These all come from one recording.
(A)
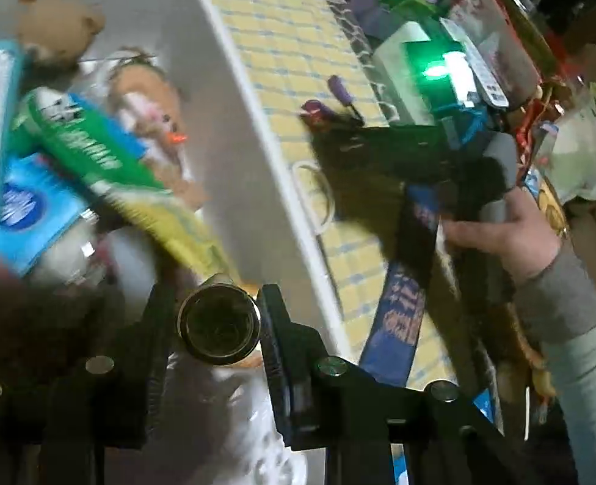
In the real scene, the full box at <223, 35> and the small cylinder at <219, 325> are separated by 18.6 centimetres, point to point.
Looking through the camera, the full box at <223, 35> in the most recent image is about 21.0 centimetres away.
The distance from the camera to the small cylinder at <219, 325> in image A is 11.2 centimetres.
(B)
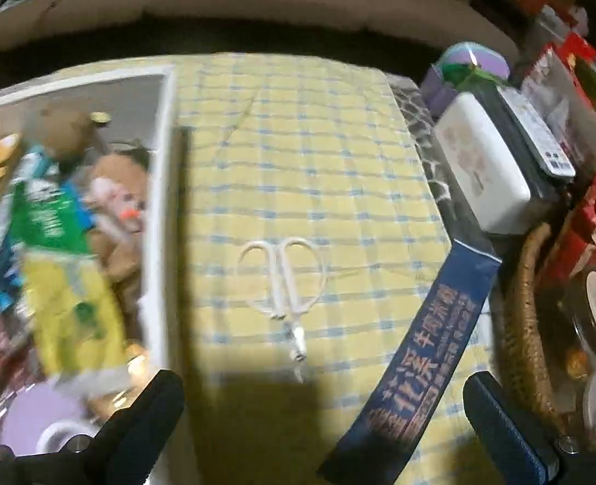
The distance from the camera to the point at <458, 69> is 39.3 centimetres.
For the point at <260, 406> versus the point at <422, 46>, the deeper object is the point at <422, 46>.
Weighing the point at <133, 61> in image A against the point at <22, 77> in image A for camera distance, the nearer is the point at <22, 77> in image A.
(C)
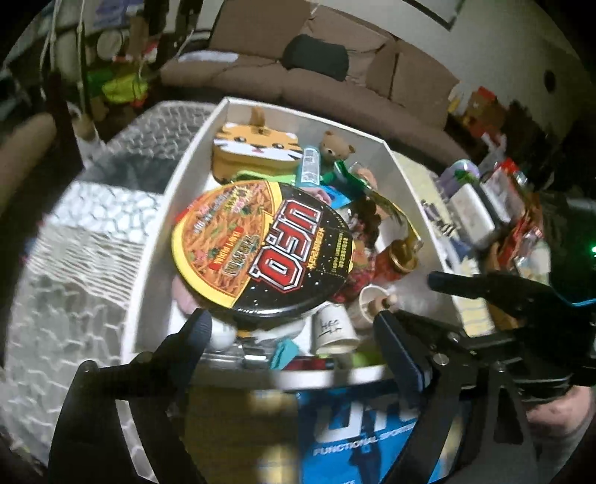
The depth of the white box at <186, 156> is 21.1 centimetres.
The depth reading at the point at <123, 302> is 20.8 centimetres.
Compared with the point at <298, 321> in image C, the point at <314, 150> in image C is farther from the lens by 15.8 centimetres.
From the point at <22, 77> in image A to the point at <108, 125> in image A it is 7.2 centimetres.
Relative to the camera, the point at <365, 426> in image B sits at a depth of 22.5 centimetres.
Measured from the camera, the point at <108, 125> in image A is 18.7 centimetres away.
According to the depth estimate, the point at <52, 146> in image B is 22.3 centimetres from the camera.
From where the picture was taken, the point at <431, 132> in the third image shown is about 106.8 centimetres away.
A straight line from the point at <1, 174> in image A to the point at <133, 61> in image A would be 11.7 centimetres long.
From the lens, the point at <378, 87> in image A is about 47.7 centimetres away.
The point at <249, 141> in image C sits 31.8 centimetres from the camera.
